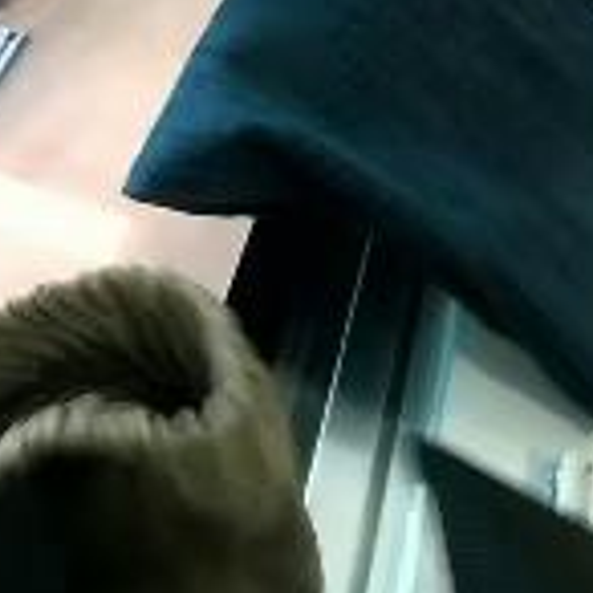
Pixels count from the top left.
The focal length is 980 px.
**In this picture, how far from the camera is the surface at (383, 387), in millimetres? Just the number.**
413

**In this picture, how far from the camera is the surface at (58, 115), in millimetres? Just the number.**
572

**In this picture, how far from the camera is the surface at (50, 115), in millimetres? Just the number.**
573

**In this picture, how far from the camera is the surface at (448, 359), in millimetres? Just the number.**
432

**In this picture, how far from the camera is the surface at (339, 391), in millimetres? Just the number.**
407

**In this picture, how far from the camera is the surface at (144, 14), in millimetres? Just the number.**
623

